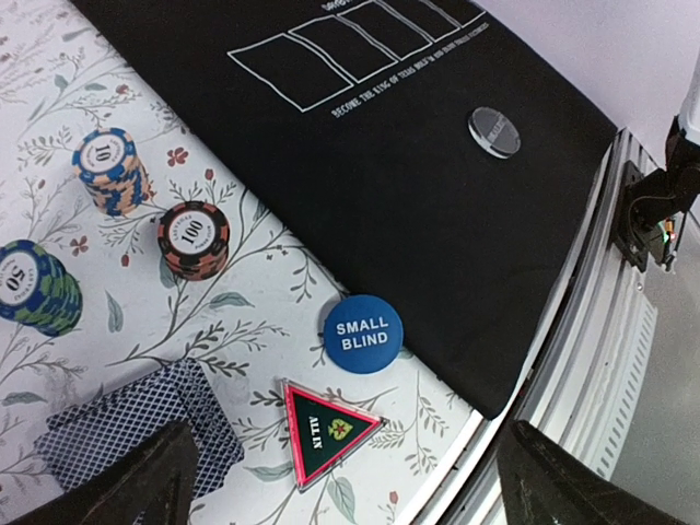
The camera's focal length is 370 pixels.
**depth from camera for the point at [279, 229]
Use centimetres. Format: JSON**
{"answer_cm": 24.4}

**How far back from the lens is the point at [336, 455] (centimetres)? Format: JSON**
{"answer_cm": 19.6}

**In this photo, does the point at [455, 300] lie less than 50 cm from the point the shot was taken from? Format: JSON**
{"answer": true}

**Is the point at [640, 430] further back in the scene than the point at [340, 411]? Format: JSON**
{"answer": true}

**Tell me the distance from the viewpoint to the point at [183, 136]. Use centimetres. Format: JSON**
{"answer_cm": 24.9}

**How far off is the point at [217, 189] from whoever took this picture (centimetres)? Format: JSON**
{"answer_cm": 24.1}

